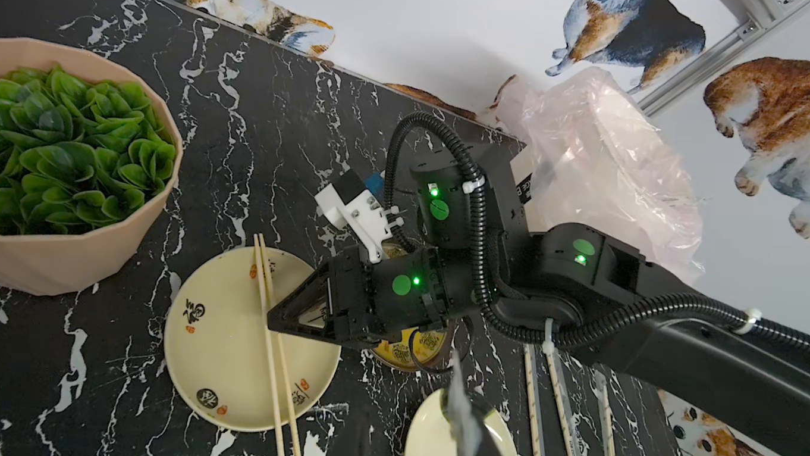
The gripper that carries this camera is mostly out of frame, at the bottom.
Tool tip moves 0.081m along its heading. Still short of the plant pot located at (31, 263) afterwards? yes
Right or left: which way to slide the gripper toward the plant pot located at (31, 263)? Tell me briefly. Left, judging by the image.
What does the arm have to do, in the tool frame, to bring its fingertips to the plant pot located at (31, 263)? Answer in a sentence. It's 0.221m to the left, 0.042m down and 0.128m forward.
